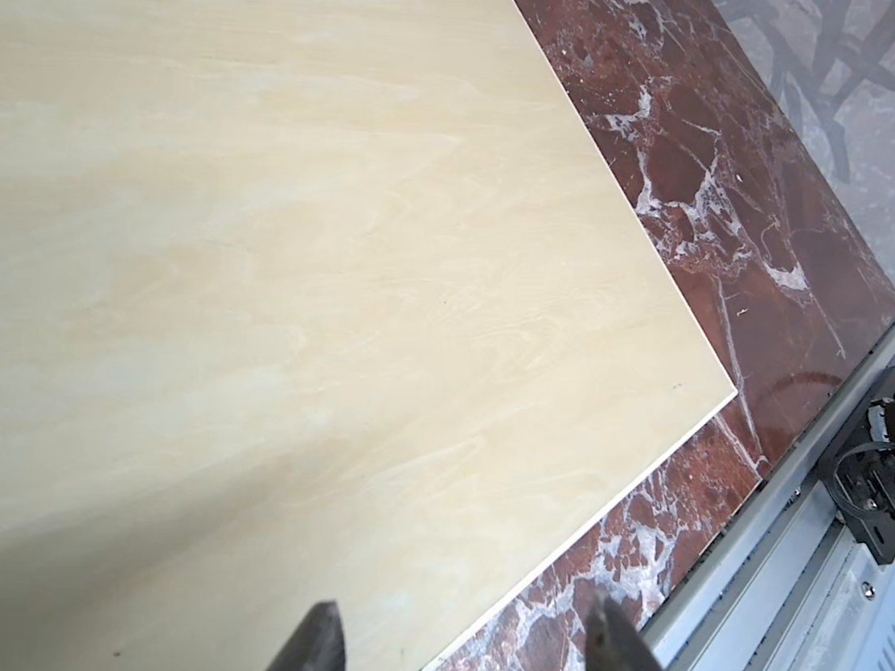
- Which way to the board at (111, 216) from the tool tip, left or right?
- Left, I think.
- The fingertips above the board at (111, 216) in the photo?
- No.
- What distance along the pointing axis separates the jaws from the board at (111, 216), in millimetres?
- Looks like 118 mm.
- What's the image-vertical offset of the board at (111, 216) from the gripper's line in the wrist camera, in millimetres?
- Shift 34 mm up to line up.
